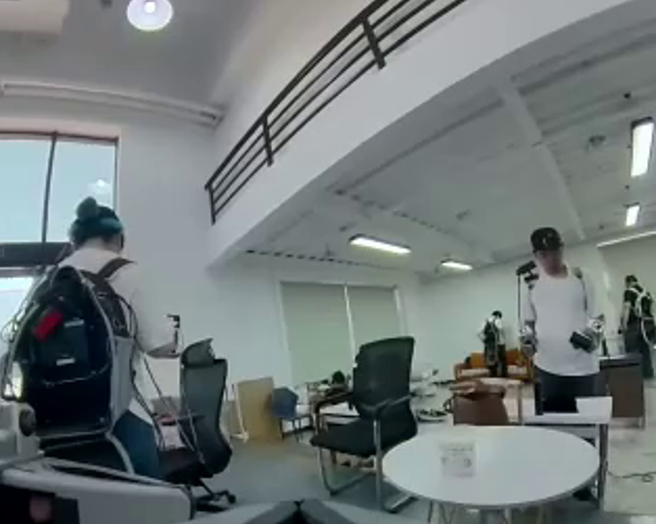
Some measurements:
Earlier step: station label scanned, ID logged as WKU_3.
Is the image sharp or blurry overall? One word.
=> Blurry
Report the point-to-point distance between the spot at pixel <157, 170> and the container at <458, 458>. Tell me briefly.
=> About 5.04 m, straight-line.
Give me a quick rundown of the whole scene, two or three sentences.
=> It's a bright, white-walled workspace with a railed mezzanine overhead and a round white table in front. Several people are standing around the room, some wearing backpack-like gear. There are black office chairs, a window on the left and an orange sofa at the back.
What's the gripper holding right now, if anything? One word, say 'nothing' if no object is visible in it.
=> Nothing
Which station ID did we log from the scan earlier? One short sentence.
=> The logged station ID was WKU_3.
